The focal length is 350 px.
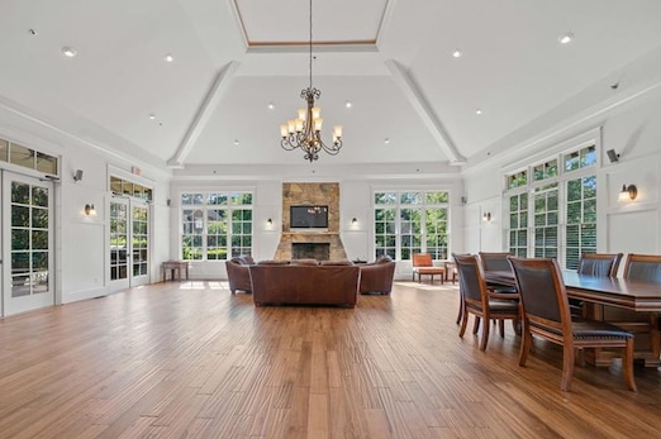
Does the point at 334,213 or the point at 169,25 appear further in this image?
the point at 334,213

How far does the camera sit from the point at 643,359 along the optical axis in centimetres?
310

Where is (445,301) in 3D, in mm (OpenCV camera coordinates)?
(2171, 1583, 6705)

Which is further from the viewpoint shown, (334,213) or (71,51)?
(334,213)

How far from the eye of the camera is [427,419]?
2.15m

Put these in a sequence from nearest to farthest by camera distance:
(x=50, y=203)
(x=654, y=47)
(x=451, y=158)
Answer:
(x=654, y=47), (x=50, y=203), (x=451, y=158)

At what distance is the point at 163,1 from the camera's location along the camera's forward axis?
202 inches

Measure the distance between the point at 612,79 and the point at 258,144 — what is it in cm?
749

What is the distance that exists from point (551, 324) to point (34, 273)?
717 centimetres

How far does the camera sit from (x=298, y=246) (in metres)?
10.6

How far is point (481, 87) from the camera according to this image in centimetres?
700

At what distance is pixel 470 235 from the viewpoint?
10.3 m

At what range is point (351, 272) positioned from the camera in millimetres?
5892

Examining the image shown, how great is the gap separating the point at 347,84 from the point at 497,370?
6.74 m

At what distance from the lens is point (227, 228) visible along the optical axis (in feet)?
35.5

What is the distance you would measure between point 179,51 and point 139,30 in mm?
851

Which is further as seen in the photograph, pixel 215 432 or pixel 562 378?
pixel 562 378

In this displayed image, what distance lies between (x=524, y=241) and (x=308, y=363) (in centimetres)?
659

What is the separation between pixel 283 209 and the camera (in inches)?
421

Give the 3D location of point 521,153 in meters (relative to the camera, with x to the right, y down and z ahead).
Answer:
(4.17, -1.43, 7.97)

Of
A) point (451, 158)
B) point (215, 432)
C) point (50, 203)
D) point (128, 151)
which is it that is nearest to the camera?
point (215, 432)

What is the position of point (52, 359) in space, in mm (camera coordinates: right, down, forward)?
(-2610, 1321, 3081)

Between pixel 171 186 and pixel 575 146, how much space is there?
10.2m
